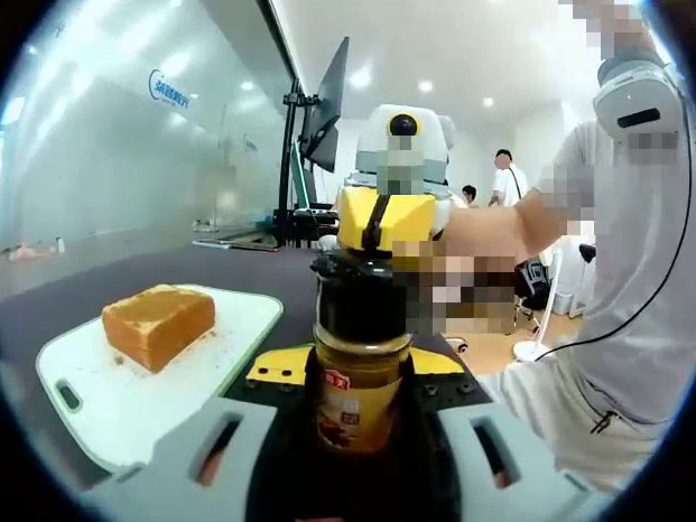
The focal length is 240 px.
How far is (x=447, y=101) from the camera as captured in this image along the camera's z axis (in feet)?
7.49

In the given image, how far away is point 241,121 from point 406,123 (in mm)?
1336

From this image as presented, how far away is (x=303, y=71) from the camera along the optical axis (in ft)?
6.35

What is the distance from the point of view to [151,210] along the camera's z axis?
1.853 feet

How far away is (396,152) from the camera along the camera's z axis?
0.566 ft

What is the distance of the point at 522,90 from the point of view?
1.51 meters

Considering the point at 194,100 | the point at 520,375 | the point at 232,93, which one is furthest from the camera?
the point at 232,93

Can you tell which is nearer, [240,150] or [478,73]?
[240,150]

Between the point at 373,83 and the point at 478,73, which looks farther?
the point at 373,83

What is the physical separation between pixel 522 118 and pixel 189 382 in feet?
12.18

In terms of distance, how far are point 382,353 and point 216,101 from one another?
1223 mm

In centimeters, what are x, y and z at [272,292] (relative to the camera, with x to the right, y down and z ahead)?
(-11.2, 4.8, 34.0)

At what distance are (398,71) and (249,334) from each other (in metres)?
2.71

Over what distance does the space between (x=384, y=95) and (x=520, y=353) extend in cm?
307.2

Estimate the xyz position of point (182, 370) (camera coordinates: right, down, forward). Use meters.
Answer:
(-0.126, 0.084, 0.133)

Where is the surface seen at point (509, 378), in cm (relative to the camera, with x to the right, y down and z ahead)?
(28.6, 21.4, 31.3)

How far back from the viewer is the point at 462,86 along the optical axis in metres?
1.88

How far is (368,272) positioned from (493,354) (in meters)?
1.73

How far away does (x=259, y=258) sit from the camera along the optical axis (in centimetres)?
58.0

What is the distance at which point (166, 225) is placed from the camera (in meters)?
0.66

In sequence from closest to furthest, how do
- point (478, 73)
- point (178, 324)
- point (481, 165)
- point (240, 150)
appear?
1. point (178, 324)
2. point (240, 150)
3. point (478, 73)
4. point (481, 165)

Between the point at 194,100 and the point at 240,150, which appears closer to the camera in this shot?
the point at 194,100

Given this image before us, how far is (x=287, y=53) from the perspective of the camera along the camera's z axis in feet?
4.92
